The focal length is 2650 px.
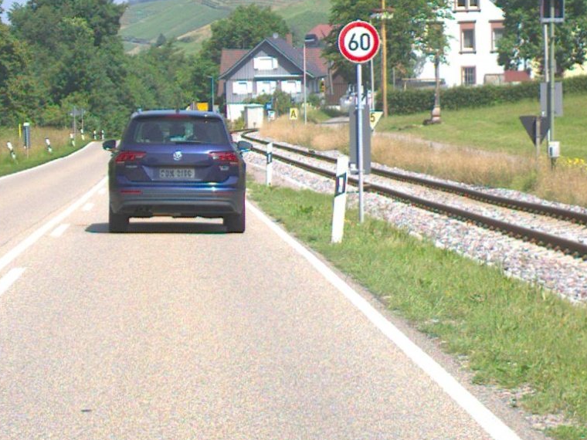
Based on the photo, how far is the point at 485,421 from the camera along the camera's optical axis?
13812mm

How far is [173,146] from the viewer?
110 feet

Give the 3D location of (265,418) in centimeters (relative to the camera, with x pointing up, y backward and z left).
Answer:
(-103, -1388, 15)

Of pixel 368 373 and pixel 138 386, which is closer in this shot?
pixel 138 386

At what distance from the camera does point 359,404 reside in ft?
48.2

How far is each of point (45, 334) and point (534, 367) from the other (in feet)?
14.2

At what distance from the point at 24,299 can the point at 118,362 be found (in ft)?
20.4

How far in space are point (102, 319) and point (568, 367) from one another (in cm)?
515

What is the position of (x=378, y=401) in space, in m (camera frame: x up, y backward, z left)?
(-1.01, -14.90, -0.47)

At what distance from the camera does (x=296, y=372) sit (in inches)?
646

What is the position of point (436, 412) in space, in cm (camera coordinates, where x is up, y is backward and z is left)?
(-102, -1420, -76)

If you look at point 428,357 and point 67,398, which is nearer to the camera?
point 67,398

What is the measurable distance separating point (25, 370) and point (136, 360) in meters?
1.01

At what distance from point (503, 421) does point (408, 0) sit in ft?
80.5

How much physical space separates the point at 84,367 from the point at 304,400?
7.10ft

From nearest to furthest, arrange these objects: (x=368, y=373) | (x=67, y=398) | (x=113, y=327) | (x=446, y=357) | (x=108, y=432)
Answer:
1. (x=108, y=432)
2. (x=67, y=398)
3. (x=368, y=373)
4. (x=446, y=357)
5. (x=113, y=327)

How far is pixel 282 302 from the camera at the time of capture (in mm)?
22948

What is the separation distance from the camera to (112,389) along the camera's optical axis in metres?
15.3

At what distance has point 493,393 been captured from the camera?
1504 centimetres

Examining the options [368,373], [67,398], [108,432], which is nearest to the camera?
[108,432]

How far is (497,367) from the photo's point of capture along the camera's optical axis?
16.7 m

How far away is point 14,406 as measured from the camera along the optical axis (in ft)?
47.2
